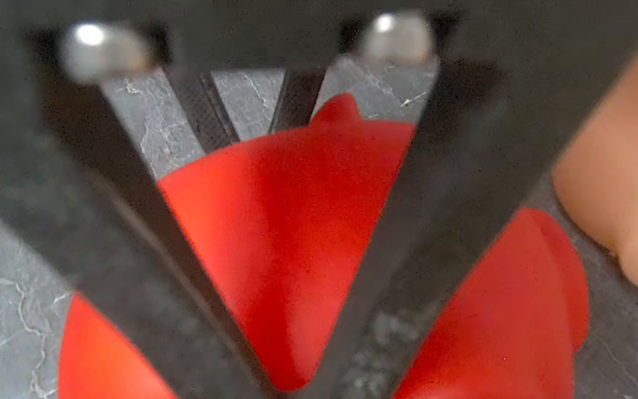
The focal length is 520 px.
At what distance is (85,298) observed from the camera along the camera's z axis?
55mm

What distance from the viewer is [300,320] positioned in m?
0.081

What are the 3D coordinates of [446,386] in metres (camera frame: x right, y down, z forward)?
(0.019, 0.027, 0.077)

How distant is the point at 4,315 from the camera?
7.37 inches

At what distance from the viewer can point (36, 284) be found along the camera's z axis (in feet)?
0.640

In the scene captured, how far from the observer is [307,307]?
0.268 feet

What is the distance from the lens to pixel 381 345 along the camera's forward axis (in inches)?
2.44

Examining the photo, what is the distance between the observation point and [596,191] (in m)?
0.174

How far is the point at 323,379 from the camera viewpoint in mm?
67

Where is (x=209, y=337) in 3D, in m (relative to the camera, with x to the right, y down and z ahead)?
(-0.013, 0.015, 0.059)

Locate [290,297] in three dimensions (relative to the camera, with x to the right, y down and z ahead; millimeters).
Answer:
(-5, 15, 83)

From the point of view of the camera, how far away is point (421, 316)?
60 millimetres
